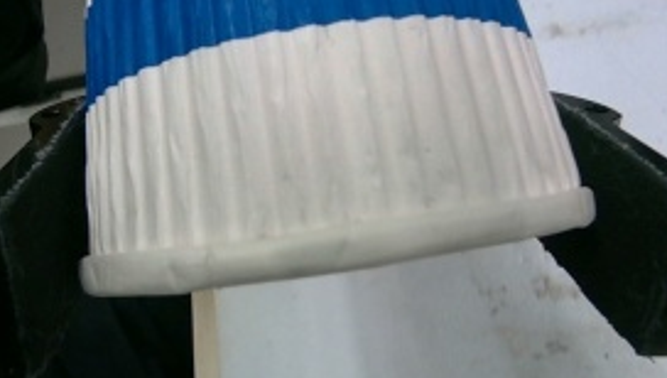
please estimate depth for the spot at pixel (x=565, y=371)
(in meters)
About 0.262 m.
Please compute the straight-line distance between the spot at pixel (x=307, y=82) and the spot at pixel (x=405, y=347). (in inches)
Somewhere around 9.2 in.
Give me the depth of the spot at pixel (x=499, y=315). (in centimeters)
Roughly 28.2 cm from the viewpoint.
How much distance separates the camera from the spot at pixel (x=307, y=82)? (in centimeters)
Its depth is about 6.5 cm.
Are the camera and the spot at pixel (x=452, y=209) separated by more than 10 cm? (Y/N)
N.
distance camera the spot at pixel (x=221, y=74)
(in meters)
Somewhere near 0.066 m.
